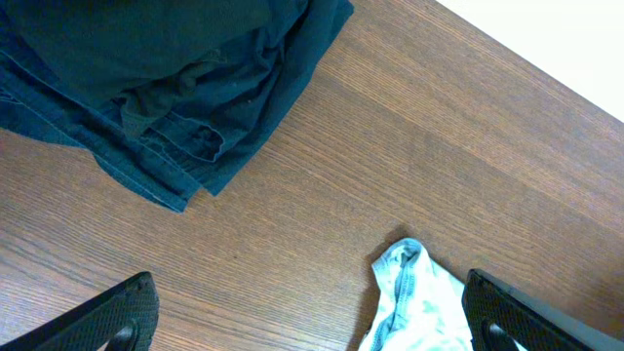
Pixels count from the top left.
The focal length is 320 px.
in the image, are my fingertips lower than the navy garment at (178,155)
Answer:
yes
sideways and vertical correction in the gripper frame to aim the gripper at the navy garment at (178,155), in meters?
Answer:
0.104 m left / 0.022 m down
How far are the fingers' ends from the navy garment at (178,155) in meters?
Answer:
0.190 m
